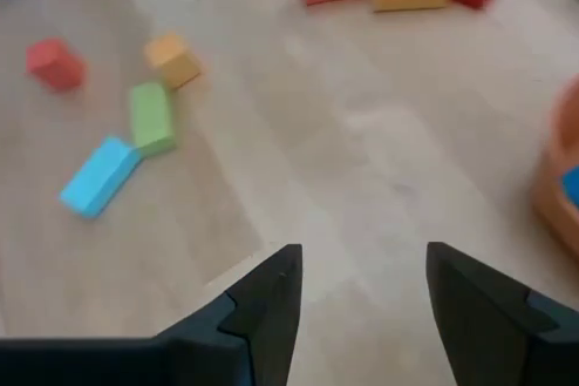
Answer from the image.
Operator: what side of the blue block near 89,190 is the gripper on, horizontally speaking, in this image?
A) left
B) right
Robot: B
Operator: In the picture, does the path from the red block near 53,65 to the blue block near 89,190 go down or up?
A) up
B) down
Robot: B
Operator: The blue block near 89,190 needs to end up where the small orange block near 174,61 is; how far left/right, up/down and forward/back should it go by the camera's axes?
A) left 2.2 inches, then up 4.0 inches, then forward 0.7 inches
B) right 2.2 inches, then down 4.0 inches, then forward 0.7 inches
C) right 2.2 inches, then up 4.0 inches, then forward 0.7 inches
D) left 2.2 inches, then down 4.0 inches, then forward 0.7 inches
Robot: C
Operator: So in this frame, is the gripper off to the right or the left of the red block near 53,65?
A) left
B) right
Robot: B
